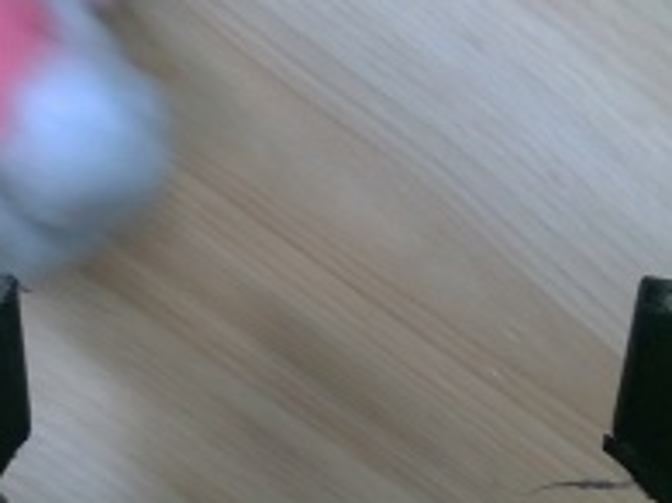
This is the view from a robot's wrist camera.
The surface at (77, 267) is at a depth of 14.3 centimetres.
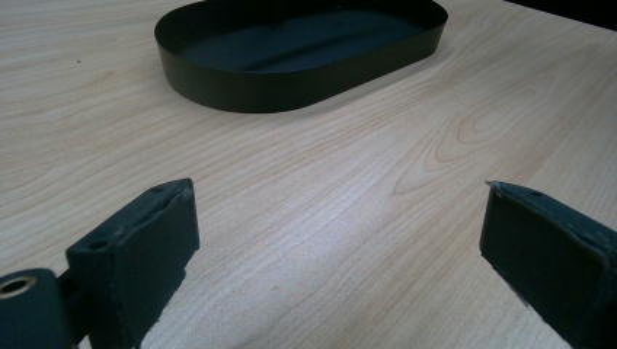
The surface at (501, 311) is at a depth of 13.3 centimetres.
